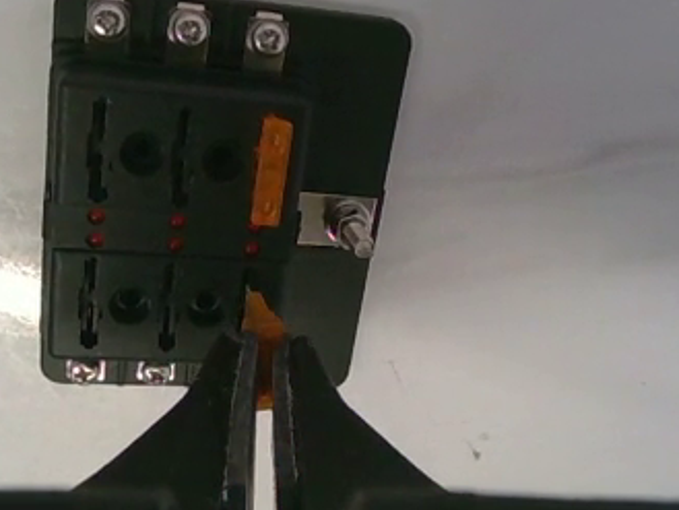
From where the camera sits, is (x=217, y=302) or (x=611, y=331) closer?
(x=217, y=302)

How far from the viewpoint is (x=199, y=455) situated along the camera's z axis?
0.09m

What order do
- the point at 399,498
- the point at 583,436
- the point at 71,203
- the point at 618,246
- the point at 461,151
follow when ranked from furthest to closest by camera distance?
the point at 583,436 → the point at 618,246 → the point at 461,151 → the point at 71,203 → the point at 399,498

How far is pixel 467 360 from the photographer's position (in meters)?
0.20

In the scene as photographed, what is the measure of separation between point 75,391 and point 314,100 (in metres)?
0.09

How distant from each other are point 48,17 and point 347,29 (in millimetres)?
58

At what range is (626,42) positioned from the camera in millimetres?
184

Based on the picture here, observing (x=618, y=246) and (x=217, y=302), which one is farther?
(x=618, y=246)

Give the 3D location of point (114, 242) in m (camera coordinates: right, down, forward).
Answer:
(-0.043, -0.002, 0.152)

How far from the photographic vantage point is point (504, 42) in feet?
0.58

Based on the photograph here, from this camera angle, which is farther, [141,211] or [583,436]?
[583,436]

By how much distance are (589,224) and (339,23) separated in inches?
3.17

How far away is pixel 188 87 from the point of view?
0.15 meters

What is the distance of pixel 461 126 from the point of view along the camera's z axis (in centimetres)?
18.1

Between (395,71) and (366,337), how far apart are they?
64 millimetres

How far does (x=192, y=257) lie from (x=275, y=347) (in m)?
0.03

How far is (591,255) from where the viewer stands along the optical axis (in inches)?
7.98

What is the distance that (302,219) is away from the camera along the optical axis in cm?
17.0

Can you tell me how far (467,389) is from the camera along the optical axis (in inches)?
8.22

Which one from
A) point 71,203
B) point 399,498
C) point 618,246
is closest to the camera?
point 399,498

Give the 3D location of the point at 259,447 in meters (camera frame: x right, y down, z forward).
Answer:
(-0.009, 0.022, 0.093)

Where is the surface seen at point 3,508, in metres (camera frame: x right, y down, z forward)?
(-0.014, 0.010, 0.032)

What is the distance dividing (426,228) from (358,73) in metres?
0.04
